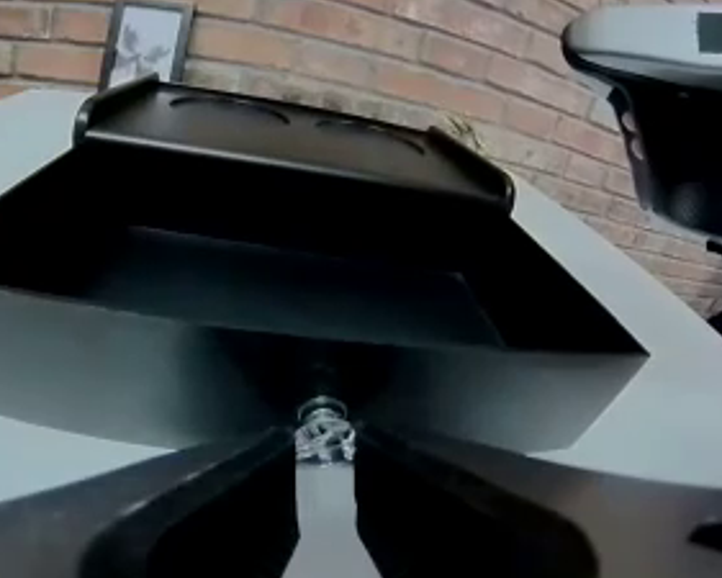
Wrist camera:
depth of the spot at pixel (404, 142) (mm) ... 267
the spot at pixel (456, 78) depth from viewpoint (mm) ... 547
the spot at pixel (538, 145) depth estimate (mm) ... 651
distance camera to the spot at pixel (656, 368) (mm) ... 257
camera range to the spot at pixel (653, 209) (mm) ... 179
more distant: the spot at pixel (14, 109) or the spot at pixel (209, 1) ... spot at pixel (209, 1)
